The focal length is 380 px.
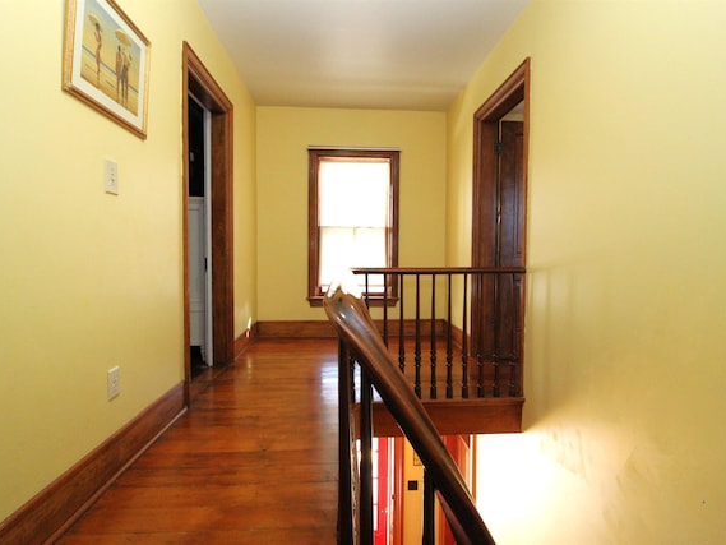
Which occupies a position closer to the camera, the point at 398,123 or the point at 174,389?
the point at 174,389

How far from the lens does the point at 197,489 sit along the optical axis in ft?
5.07

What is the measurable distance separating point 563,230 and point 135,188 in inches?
86.0

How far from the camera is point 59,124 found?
126 centimetres

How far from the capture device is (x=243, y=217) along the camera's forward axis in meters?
3.67

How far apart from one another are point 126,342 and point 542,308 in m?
2.24

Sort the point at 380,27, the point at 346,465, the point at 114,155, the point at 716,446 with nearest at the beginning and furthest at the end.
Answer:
1. the point at 346,465
2. the point at 716,446
3. the point at 114,155
4. the point at 380,27

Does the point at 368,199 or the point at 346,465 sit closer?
the point at 346,465

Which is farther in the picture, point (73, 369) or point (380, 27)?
point (380, 27)

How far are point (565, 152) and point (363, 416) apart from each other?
1.98m

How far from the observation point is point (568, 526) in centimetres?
201

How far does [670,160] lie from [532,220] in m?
1.07

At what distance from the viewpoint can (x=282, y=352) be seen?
373 cm

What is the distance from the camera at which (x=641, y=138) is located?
1.49 meters

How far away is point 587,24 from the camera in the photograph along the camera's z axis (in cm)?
183

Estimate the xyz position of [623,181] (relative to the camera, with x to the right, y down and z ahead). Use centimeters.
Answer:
(109, -38, 159)

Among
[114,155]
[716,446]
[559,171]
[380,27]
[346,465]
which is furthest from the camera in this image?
[380,27]

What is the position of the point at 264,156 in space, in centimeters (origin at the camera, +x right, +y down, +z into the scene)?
(-111, -132, 428)

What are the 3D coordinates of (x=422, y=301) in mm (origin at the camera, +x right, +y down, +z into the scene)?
(697, 341, 4390)

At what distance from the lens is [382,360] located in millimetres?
564

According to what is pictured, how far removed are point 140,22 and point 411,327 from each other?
3534 millimetres

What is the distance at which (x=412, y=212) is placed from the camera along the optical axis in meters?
4.40

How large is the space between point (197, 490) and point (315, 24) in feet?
9.49
